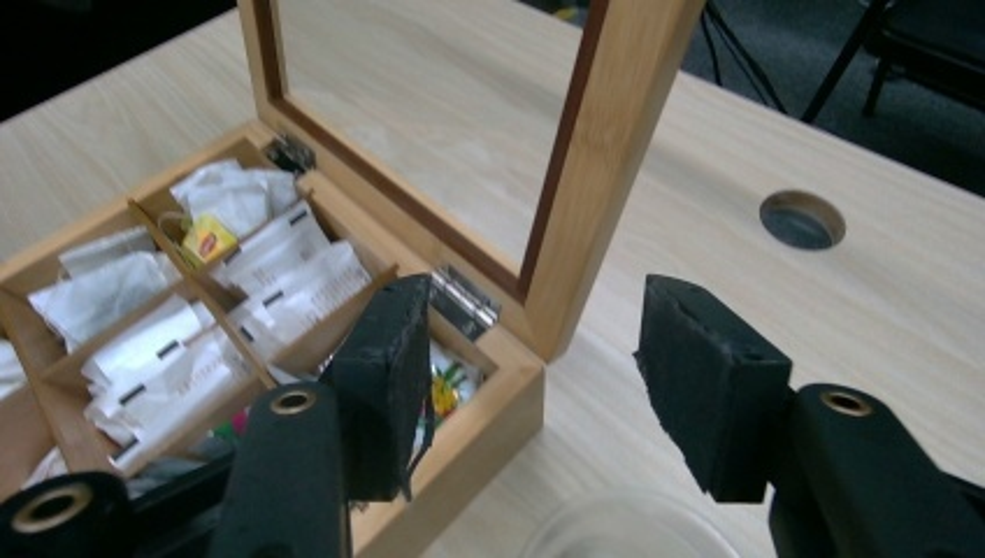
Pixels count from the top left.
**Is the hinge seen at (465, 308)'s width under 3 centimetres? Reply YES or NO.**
YES

